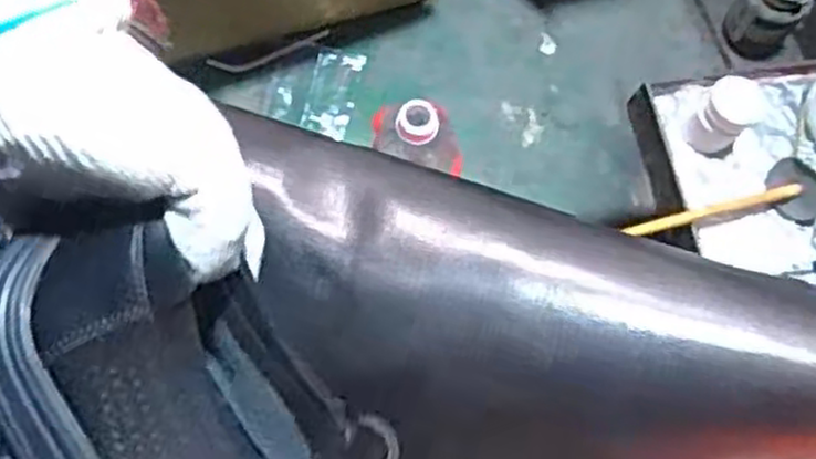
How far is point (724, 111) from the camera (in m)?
0.548
